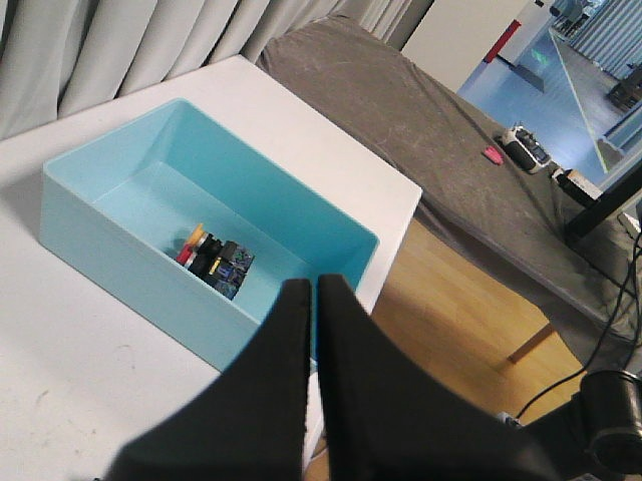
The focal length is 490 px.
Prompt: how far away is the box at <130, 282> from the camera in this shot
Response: Looks like 48.2 centimetres.

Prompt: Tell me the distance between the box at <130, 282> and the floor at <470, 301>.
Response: Around 206.2 centimetres.

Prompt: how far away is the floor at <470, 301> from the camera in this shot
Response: It's about 231.4 centimetres away.

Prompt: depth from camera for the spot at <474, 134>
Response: Around 150.7 centimetres.

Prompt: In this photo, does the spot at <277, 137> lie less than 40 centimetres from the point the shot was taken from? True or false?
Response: False.

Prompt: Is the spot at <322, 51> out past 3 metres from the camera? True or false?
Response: False.

